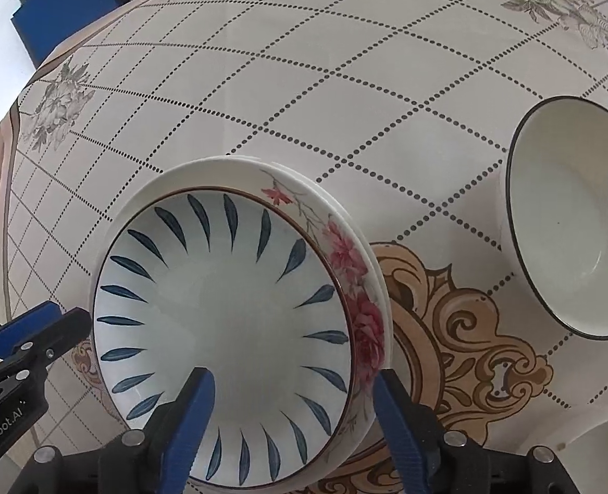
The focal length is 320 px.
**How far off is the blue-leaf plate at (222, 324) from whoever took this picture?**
18.7 centimeters.

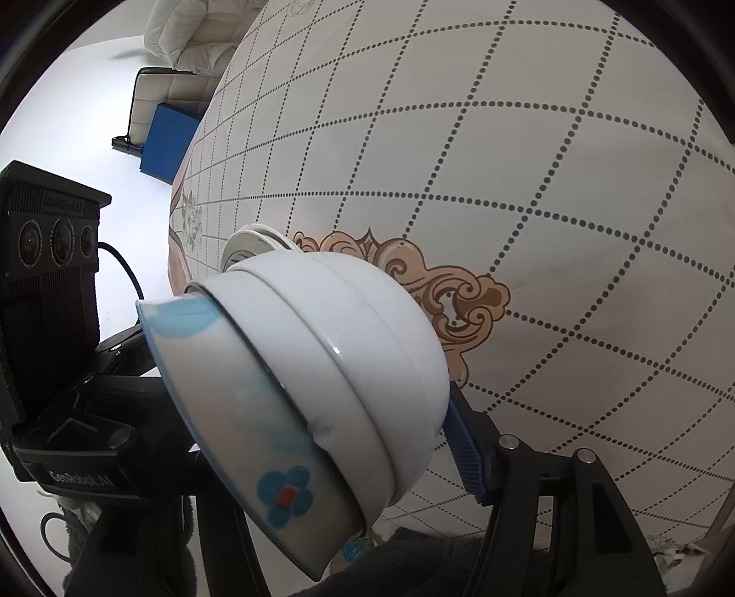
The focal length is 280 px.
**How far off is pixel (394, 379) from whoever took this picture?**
6.9 centimeters.

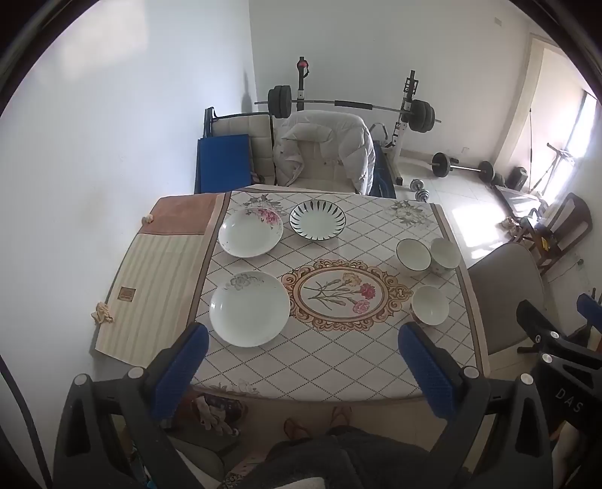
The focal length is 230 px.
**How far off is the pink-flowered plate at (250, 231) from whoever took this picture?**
74.2 centimeters.

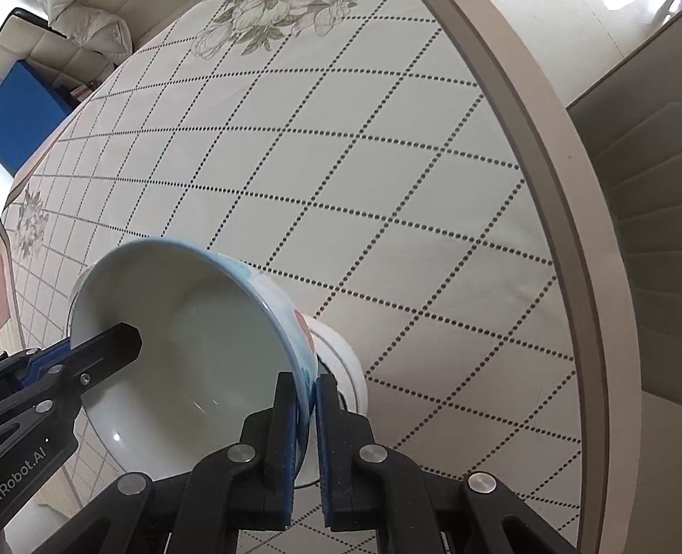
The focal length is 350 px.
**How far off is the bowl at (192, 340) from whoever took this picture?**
16.9 centimeters.

